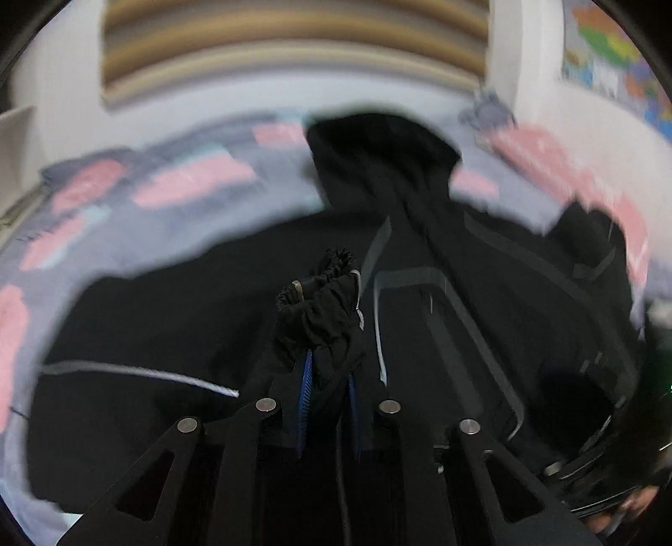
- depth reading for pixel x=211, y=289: 7.5 inches.
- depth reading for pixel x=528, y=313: 8.0 inches.
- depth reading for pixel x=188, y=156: 18.8 inches.
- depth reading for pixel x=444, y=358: 6.8 inches.
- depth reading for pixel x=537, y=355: 6.6 inches.
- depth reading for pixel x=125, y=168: 18.5 inches.
